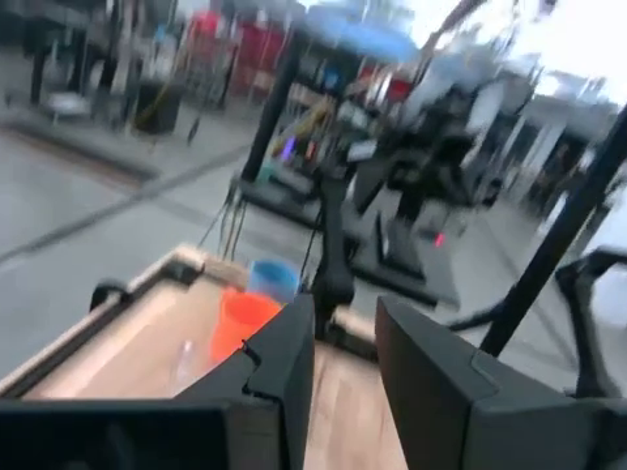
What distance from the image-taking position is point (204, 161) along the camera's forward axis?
3.382 m

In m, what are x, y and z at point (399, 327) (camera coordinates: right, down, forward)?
(0.017, 0.019, 0.085)

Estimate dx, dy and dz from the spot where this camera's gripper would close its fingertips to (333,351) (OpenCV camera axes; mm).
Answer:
(30, 204, 699)

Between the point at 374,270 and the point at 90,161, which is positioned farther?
the point at 90,161

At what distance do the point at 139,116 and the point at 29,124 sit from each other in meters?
1.003

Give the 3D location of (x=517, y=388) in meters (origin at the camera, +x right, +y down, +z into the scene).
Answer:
(0.030, 0.022, 0.061)

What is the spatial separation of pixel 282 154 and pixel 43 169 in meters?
1.896

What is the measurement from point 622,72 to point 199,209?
3495 mm

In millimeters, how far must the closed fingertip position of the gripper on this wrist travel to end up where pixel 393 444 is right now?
661

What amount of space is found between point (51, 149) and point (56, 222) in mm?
861

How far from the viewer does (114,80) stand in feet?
13.291

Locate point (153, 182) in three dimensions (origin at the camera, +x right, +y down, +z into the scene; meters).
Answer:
(-1.076, -0.355, 2.829)

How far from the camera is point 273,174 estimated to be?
4.503ft

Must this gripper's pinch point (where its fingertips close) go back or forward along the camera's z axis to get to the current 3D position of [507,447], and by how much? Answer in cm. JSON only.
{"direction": "back", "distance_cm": 6.2}

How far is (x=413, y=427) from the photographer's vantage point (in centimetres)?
7.8

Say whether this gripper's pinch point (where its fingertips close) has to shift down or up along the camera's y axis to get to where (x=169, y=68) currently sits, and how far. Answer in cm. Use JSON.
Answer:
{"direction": "up", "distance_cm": 169.9}

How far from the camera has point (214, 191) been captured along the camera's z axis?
3008 mm

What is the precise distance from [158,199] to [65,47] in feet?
6.353

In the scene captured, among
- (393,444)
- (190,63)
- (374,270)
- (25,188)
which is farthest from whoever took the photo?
(190,63)

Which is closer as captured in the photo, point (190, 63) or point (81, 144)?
point (81, 144)

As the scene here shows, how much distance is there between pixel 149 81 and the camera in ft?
12.845

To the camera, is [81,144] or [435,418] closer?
[435,418]

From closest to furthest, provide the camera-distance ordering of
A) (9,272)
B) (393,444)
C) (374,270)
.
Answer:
(393,444), (374,270), (9,272)

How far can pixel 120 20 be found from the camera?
12.783 feet

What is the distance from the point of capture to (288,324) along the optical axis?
87mm

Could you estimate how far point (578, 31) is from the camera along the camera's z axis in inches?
133.40

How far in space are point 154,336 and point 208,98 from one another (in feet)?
14.625
